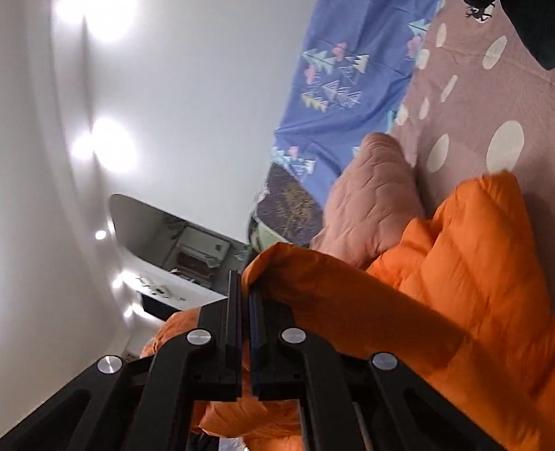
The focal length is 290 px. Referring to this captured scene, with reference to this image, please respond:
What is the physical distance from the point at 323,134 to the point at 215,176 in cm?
92.3

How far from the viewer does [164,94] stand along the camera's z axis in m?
1.581

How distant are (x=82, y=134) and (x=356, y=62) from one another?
6.720 feet

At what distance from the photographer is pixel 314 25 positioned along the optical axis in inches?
39.76

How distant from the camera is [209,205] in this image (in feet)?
7.102

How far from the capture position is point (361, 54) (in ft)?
3.183

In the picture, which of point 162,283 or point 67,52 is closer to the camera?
point 67,52

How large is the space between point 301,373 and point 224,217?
2168 mm

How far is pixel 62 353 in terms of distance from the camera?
2938 mm

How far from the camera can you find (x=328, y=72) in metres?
1.103

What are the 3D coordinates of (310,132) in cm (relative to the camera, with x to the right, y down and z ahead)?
(16.3, -43.3, 131.9)

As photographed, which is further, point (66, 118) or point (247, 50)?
point (66, 118)

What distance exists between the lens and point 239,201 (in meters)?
2.031

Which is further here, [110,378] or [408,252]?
[408,252]

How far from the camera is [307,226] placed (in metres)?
1.625

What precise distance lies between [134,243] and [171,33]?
2973 millimetres

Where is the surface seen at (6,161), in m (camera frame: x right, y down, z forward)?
(-1.960, -0.430, 1.409)

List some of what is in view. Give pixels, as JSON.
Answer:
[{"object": "bedspread", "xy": [511, 100]}]
